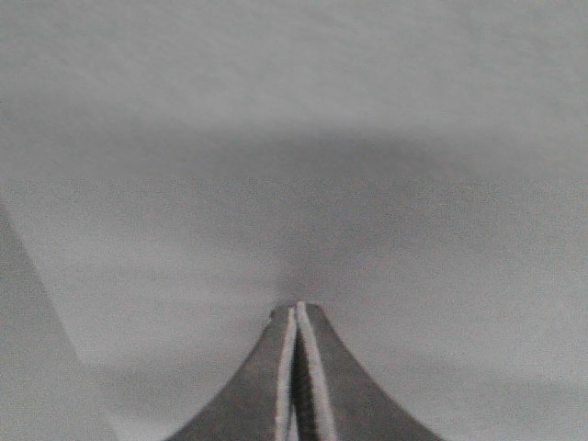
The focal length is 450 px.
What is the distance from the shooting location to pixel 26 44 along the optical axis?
106 mm

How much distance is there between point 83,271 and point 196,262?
1.51 inches

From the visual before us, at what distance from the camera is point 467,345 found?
0.469 feet

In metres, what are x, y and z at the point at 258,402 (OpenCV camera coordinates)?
(-0.005, 0.030, 0.071)

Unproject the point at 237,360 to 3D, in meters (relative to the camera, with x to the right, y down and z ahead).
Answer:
(-0.019, 0.052, 0.158)

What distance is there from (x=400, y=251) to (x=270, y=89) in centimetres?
5.7

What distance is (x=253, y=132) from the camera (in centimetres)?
11.2

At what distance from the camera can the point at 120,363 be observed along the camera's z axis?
17.0cm

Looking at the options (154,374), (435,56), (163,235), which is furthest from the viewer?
(154,374)

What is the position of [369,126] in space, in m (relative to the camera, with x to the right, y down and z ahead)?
(0.019, -0.020, 0.109)

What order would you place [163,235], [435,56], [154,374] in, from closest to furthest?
1. [435,56]
2. [163,235]
3. [154,374]

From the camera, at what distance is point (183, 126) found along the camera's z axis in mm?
113

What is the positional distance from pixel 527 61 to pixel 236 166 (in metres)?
0.071

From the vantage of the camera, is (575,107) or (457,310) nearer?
(575,107)

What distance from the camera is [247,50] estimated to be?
103 mm

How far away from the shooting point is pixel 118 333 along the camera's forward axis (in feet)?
0.526

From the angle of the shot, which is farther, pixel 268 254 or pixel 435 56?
pixel 268 254

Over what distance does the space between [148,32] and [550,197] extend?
103 millimetres

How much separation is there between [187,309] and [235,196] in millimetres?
48

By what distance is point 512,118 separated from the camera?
10.4cm

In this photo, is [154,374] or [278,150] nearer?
[278,150]

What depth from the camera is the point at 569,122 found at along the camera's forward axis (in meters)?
0.102
